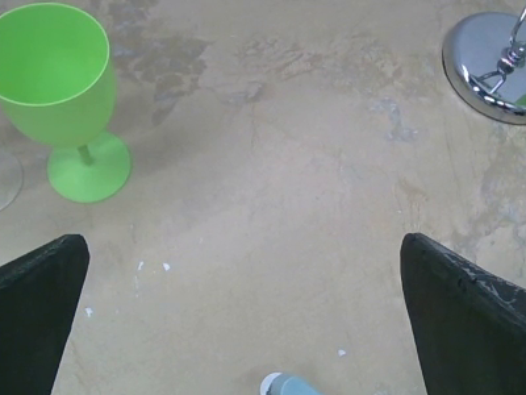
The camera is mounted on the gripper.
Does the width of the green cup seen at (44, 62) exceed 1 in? Yes.
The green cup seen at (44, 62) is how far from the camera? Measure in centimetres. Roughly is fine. 37 cm.
